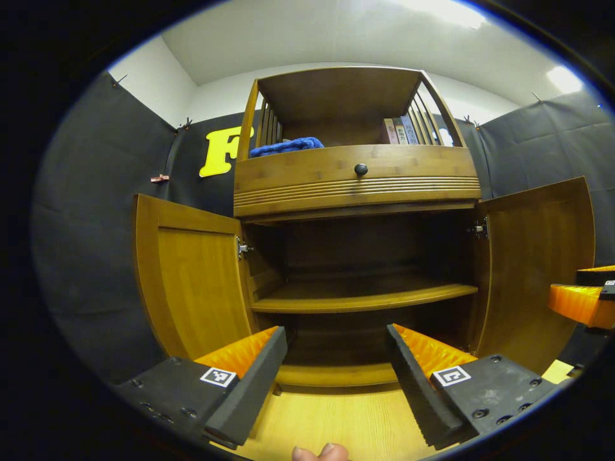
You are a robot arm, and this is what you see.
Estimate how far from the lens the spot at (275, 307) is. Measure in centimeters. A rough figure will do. 43
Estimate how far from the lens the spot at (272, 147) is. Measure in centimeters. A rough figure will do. 49
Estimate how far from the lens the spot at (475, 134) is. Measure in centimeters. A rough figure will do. 88
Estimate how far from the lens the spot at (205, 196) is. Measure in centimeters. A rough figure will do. 92
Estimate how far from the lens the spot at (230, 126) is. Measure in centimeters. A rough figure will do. 97
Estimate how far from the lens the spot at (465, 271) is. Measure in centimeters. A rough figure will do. 40
